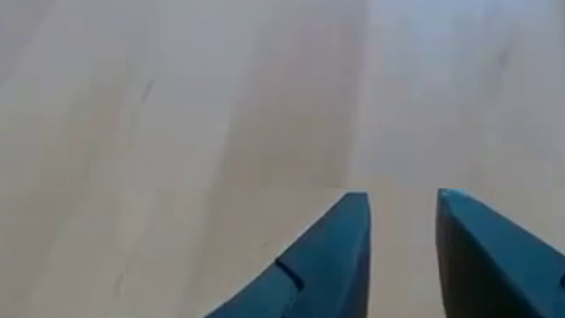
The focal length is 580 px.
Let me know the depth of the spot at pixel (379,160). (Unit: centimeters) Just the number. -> 22.1
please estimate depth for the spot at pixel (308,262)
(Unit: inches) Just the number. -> 3.0
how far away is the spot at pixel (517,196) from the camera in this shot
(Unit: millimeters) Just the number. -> 211
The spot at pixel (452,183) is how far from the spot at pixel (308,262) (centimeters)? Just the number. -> 15.1
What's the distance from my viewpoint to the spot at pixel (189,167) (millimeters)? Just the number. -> 219
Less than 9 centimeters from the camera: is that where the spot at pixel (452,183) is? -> no
